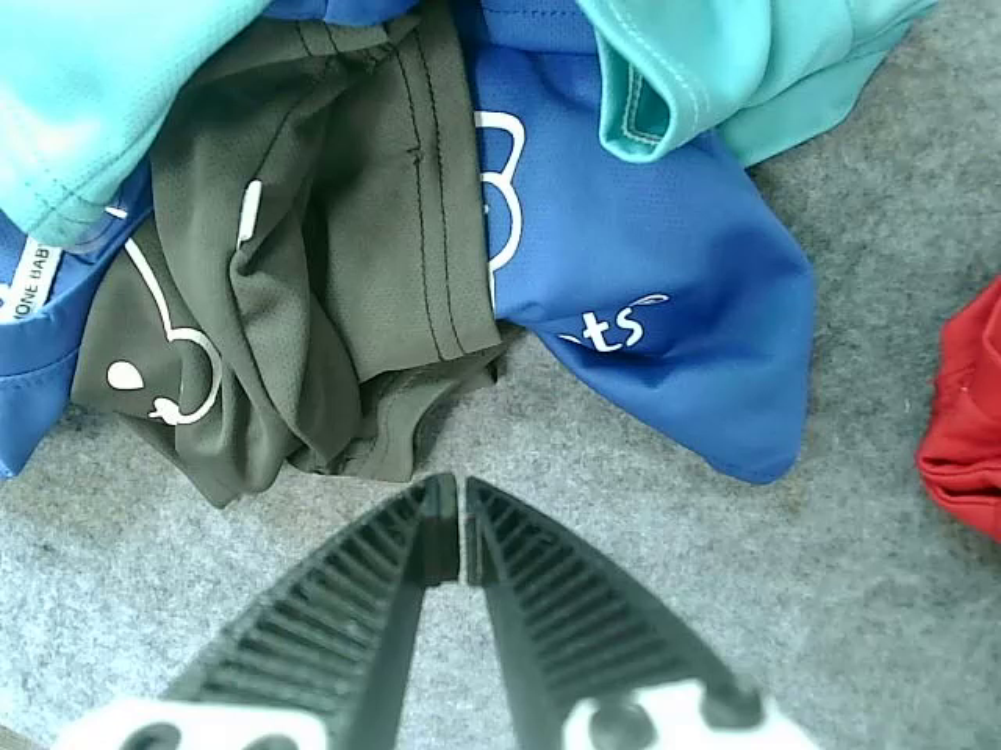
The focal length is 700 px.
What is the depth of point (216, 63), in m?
0.164
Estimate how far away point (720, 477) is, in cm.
23.6
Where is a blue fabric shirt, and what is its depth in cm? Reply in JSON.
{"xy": [659, 277], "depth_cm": 19.6}
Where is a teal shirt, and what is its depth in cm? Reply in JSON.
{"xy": [767, 71], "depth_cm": 20.0}
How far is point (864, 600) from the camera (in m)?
0.231
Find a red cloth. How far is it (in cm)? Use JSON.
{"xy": [961, 449], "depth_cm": 20.4}
